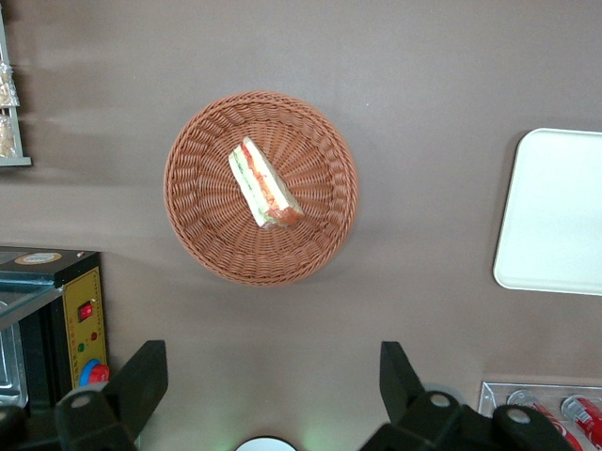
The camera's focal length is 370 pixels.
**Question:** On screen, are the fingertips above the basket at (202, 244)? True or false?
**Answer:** False

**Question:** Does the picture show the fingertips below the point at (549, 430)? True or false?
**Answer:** False

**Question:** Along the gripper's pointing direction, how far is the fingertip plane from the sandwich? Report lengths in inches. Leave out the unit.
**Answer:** 13.8

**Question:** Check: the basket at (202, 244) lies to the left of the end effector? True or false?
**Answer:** True

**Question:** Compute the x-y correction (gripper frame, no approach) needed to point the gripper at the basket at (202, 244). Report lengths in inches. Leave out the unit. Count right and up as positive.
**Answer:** -5.8, -1.6

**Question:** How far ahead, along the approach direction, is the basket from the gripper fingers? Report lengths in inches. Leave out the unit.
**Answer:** 16.6

